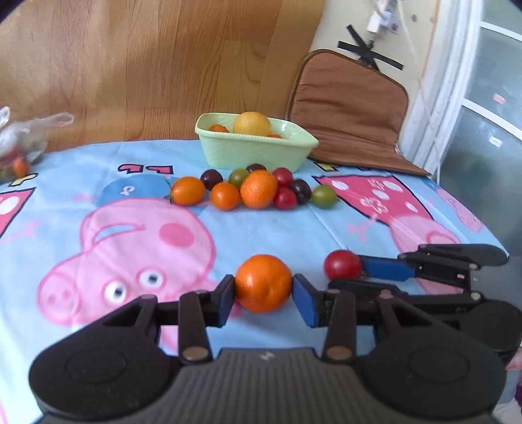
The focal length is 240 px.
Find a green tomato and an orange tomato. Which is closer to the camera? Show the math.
Green tomato: pixel (323, 195), depth ≈ 26.3 cm
Orange tomato: pixel (263, 280), depth ≈ 13.7 cm
Depths: 13.7 < 26.3
Closer: orange tomato
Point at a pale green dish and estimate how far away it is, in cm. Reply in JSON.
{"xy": [229, 150], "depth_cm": 29.5}
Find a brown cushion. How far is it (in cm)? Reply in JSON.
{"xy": [352, 108], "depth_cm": 50.2}
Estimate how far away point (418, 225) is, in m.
0.291
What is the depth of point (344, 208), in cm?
28.8
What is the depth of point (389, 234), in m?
0.257
